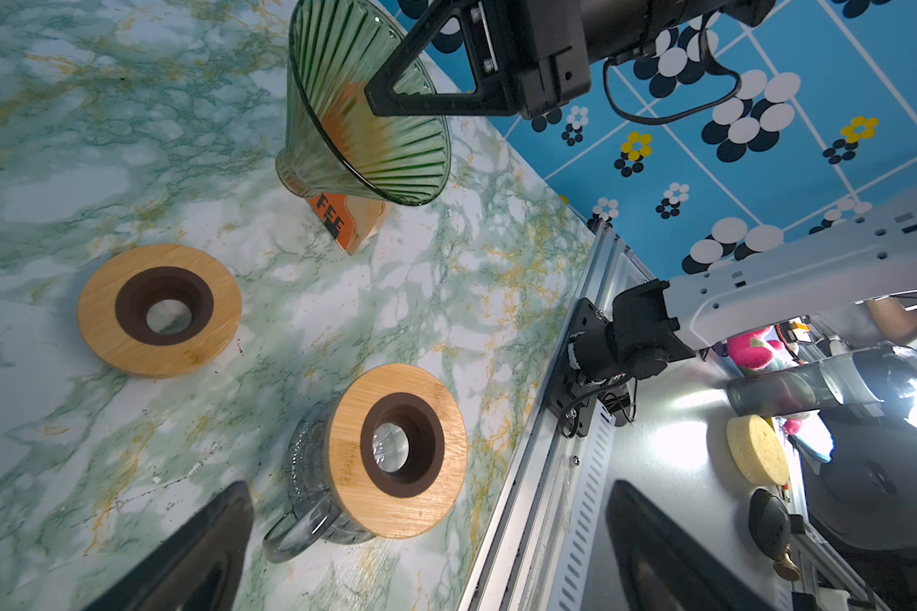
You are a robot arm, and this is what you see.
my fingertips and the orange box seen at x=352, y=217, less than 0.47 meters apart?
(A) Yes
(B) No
A
